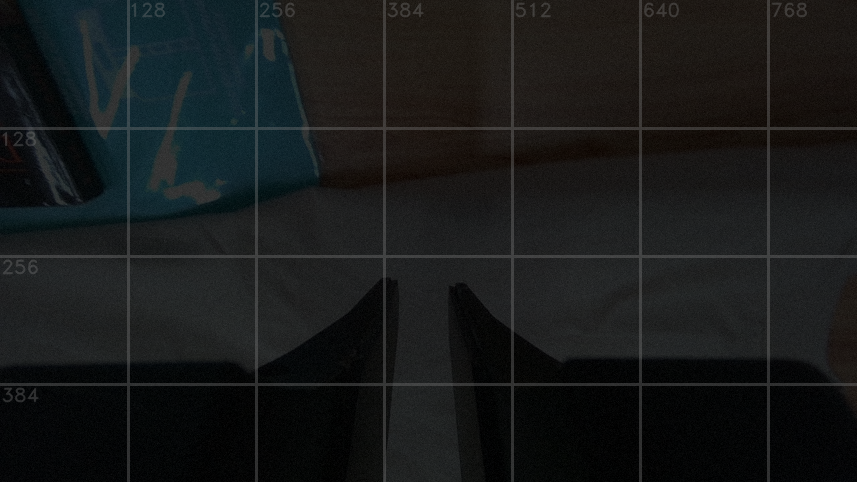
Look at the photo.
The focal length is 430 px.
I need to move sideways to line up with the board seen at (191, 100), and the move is 9 centimeters to the left.
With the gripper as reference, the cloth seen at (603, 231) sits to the right.
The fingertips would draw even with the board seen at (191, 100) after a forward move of 7 centimeters.
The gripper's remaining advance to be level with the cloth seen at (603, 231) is 4 centimeters.
